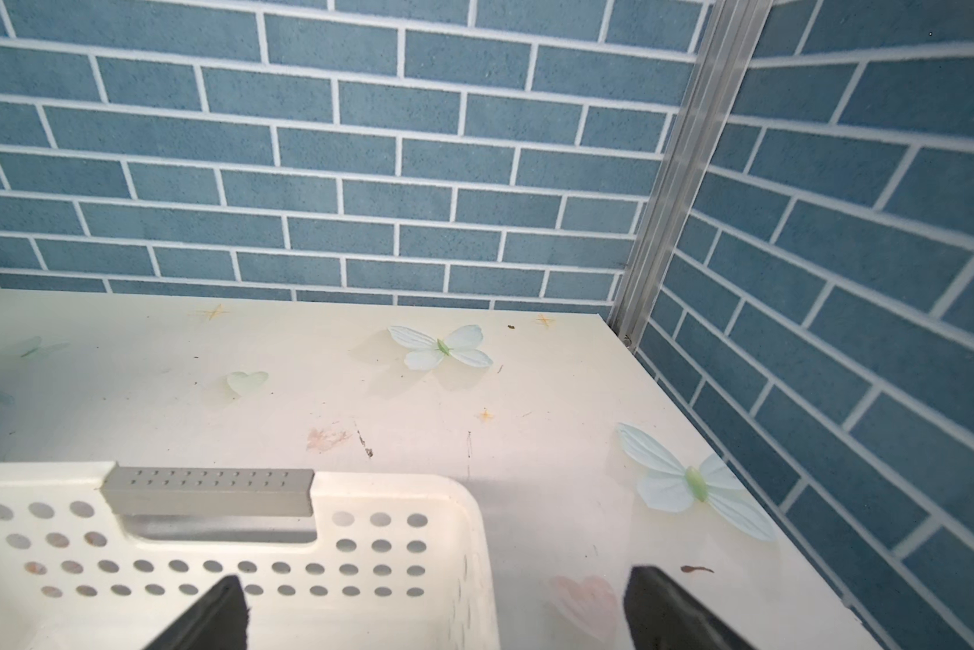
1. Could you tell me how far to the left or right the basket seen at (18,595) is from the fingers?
About 184 mm to the left, I think.
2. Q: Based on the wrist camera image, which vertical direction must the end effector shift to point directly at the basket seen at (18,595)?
I'd say down.
